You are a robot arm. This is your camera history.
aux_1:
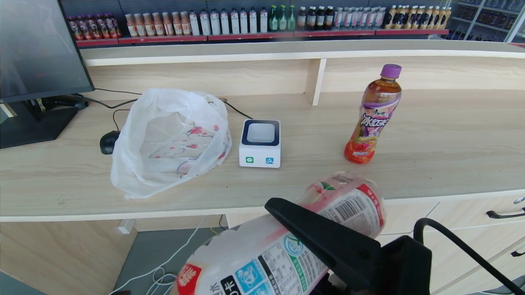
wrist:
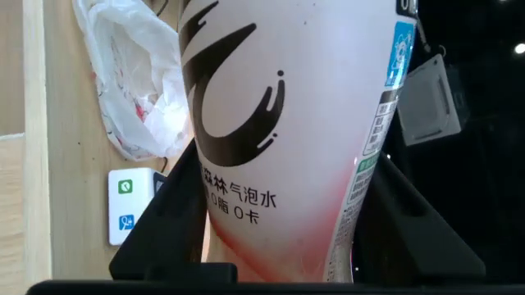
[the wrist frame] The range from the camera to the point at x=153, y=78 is 0.590m.
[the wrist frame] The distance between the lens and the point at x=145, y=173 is 0.322m.
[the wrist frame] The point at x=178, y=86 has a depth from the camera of 0.600m.
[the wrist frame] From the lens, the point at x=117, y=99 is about 0.333m away.
